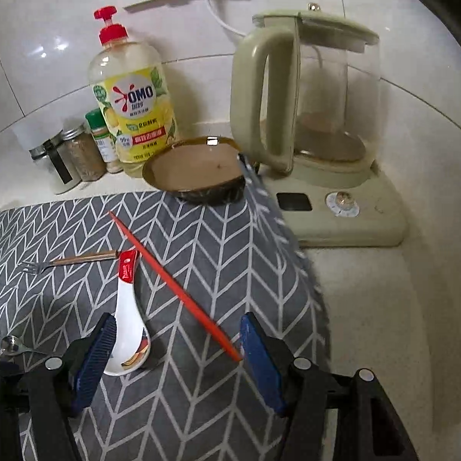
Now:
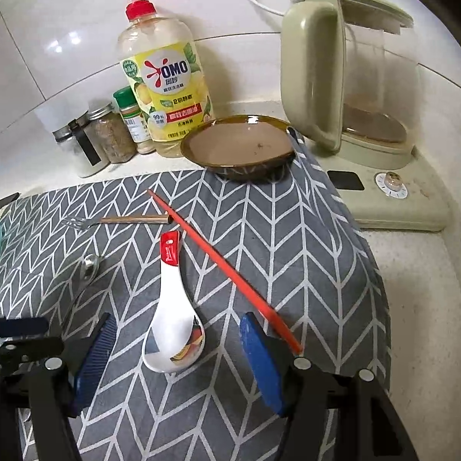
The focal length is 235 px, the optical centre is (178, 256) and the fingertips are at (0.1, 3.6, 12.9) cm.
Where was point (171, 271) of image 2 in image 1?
[126, 289]
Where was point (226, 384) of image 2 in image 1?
[172, 388]
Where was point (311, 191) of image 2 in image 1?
[257, 214]
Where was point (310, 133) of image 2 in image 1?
[260, 158]
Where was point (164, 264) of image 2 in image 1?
[121, 281]
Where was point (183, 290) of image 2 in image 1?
[136, 305]
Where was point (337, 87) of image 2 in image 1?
[289, 112]
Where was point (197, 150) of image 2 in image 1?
[158, 173]
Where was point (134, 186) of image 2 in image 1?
[101, 205]
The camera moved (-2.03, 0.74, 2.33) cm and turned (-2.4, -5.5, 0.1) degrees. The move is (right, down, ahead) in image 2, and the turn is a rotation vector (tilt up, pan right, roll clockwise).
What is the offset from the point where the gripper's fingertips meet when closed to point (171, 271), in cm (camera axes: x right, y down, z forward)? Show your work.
In image 1: (126, 289)
Lens distortion: small
Corrected for the turn = (126, 289) rotated by (2.4, 5.5, -0.1) degrees = (149, 279)
Parallax in x = 149 - 171 = -22 px
Pixels from centre = 149 - 178 = -29 px
Depth = (focal length × move right - pixels from centre × move ahead) / parallax = (235 × (-2.03) - (-29) × 2.33) / (-22) = (-477.05 - (-67.57)) / (-22) = -409.48 / (-22) = 18.6 cm
Right of the camera = (x - centre x) × depth / focal length = (171 - 178) × 18.6 / 235 = -0.6 cm
Down from the camera = (y - centre y) × depth / focal length = (271 - 256) × 18.6 / 235 = 1.2 cm
Offset = (right, down, depth) - fingertips = (-0.6, 1.2, 18.6) - (0.1, 3.6, 12.9) = (-0.7, -2.4, 5.7) cm
Would the fingertips close on that exact spot? no
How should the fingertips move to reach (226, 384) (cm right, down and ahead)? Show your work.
In image 1: (172, 388)
Lens distortion: too large to triangulate
Depth ≈ 13.3 cm
Right of the camera ≈ 3.1 cm
Down from the camera ≈ 8.2 cm
Offset = (right, down, depth) - fingertips = (3.1, 8.2, 13.3) - (0.1, 3.6, 12.9) = (3.0, 4.6, 0.4) cm
Would the fingertips close on that exact spot? no
